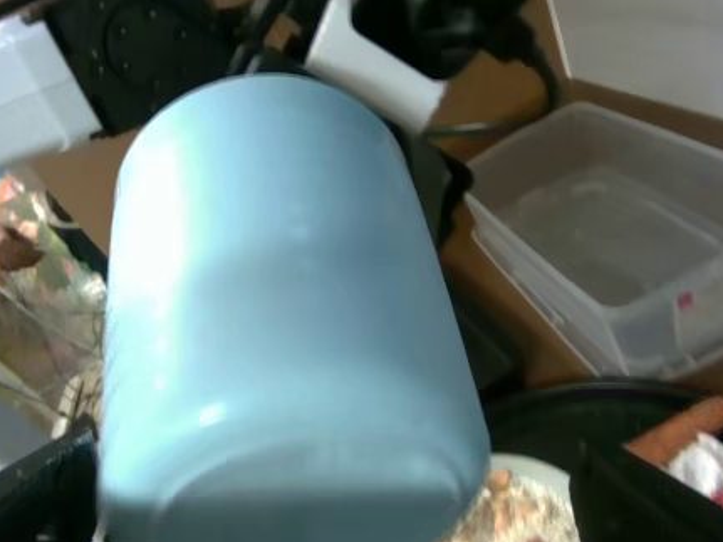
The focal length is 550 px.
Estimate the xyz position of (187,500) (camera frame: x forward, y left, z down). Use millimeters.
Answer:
(70, 23, 30)

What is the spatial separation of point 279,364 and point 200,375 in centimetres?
1.1

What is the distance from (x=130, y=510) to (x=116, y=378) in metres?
0.019

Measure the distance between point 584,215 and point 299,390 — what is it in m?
0.667

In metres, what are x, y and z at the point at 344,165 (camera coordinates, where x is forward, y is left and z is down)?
(0.100, 0.003, -0.020)

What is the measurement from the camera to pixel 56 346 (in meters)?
2.320

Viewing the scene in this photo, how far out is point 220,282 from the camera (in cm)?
7.7

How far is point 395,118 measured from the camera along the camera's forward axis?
19.7cm

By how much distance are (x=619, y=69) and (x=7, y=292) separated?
7.549 feet

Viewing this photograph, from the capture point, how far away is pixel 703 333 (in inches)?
18.02

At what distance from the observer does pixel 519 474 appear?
1.471ft

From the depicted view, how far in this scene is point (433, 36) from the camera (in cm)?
18.0

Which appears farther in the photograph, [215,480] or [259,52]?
[259,52]

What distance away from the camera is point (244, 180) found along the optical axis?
3.57 inches

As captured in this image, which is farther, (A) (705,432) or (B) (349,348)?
(A) (705,432)

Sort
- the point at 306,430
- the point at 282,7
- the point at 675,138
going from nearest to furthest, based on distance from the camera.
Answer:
the point at 306,430, the point at 282,7, the point at 675,138

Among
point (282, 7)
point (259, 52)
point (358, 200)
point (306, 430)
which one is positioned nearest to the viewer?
point (306, 430)

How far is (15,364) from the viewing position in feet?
7.552

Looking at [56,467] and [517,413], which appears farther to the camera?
[517,413]

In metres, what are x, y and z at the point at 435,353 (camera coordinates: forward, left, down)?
(0.082, -0.011, 0.012)

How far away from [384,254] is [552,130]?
2.200ft

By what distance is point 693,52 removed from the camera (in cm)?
67.9
